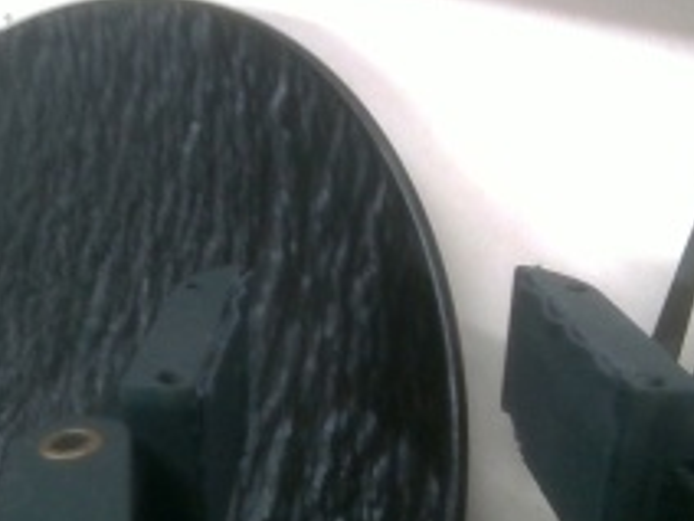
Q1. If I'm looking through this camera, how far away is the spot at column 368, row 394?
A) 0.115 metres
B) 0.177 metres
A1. A) 0.115 metres

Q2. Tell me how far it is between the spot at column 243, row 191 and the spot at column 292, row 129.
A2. 0.016 metres

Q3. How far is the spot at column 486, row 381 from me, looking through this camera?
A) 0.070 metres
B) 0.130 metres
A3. B) 0.130 metres

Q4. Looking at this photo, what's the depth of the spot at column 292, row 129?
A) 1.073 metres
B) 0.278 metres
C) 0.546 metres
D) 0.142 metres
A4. D) 0.142 metres

